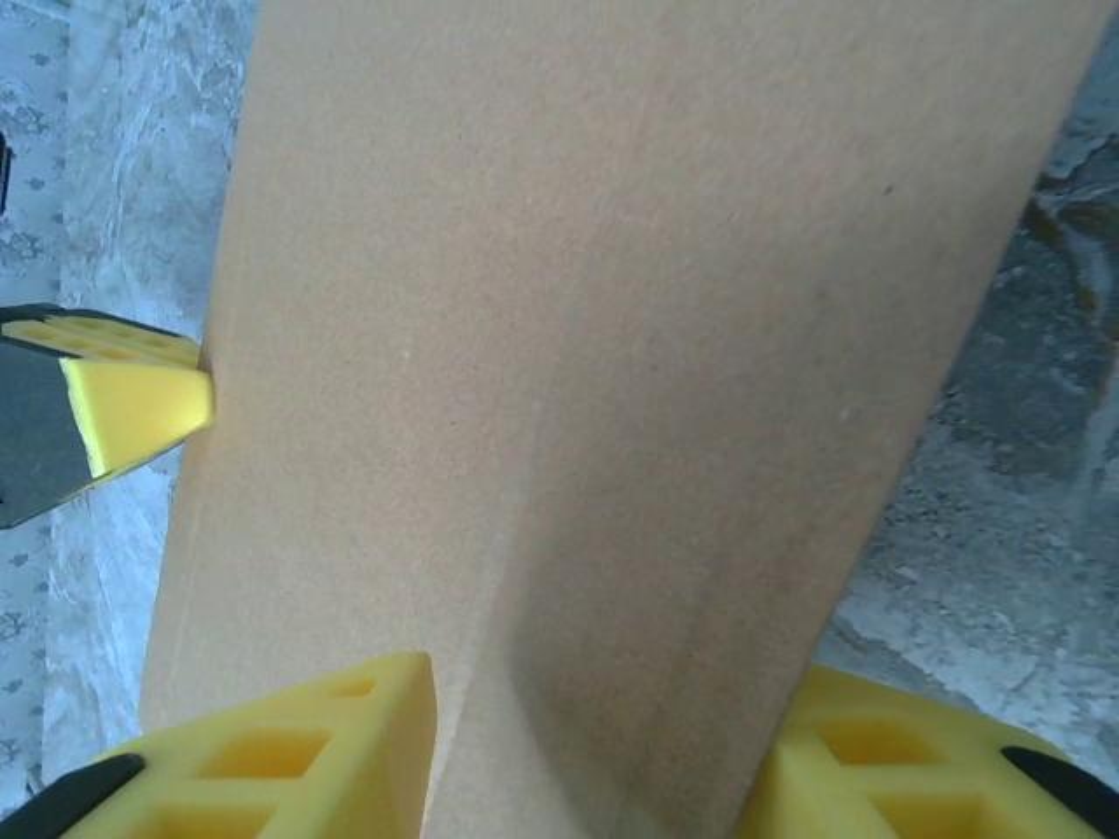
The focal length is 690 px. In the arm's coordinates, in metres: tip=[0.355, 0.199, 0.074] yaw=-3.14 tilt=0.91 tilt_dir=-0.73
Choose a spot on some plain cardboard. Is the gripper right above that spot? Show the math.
Plain cardboard: pixel (597, 292)
Where the gripper would land: (569, 678)
Error right in the image ≈ 0.006 m
Error up in the image ≈ 0.053 m
Image right, in the arm's axes = (cos(yaw), sin(yaw)) = (cos(-3.14), sin(-3.14)) = (-1.000, -0.002)
Image up, in the arm's axes = (-sin(yaw), cos(yaw)) = (0.002, -1.000)
Move = error right × image right + error up × image up = 0.006 × (-1.000, -0.002) + 0.053 × (0.002, -1.000) = (-0.006, -0.053) m
New position = tip + move = (0.355, 0.199) + (-0.006, -0.053) = (0.349, 0.146) m
Length of the move = √((-0.006)² + (-0.053)²) = 0.053 m
Lined up (within 0.02 m)? 0.053 ≥ 0.02, so no
